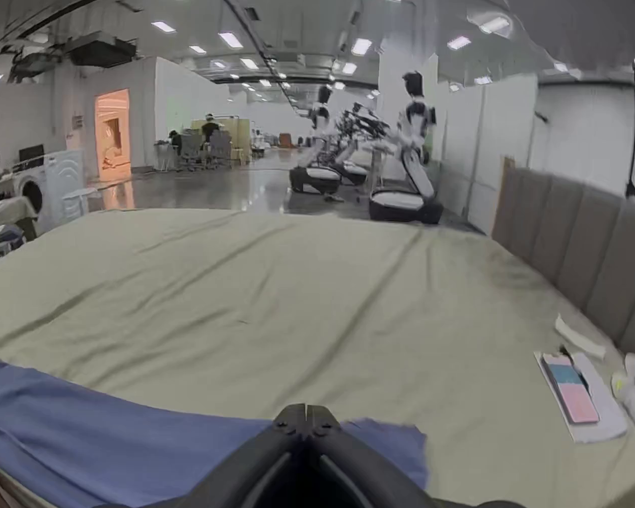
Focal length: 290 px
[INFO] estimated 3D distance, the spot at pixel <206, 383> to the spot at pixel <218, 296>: 0.23 m.
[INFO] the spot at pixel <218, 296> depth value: 0.53 m.
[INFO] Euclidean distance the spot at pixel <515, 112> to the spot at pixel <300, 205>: 2.71 m.
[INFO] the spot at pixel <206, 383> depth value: 0.33 m.
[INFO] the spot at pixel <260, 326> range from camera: 0.46 m.
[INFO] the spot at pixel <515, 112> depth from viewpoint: 2.25 m.
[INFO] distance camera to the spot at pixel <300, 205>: 3.57 m.
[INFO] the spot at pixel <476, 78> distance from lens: 7.86 m.
